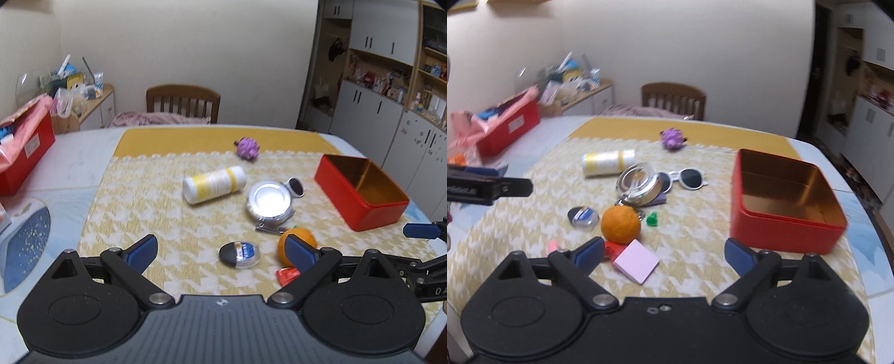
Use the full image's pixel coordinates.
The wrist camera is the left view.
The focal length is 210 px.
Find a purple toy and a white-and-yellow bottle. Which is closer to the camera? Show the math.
Purple toy: at (247, 148), depth ≈ 47.0 cm
White-and-yellow bottle: at (213, 184), depth ≈ 34.2 cm
Comparison: 34.2 < 47.0
Closer: white-and-yellow bottle
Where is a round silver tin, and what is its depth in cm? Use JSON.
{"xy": [268, 200], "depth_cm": 32.7}
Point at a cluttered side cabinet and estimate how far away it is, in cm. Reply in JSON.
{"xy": [92, 98], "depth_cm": 82.5}
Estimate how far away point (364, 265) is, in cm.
7.0
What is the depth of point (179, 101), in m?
1.150
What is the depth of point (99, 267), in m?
0.080
